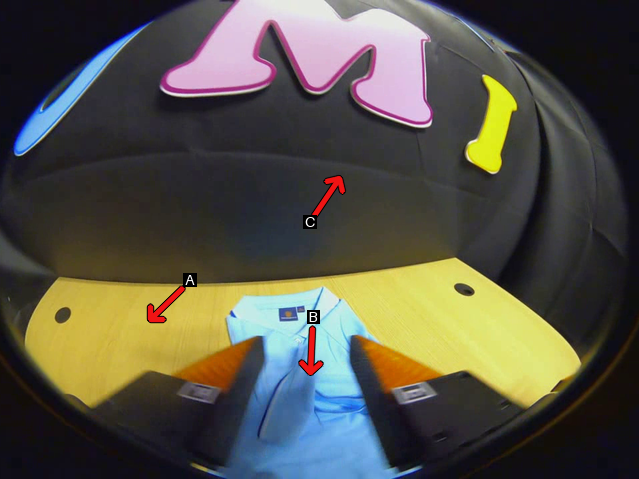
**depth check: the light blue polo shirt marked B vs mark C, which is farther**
Mark C, I'd say.

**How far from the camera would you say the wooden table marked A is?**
8.6 in.

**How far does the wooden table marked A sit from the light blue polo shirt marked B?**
My estimate is 9.4 in.

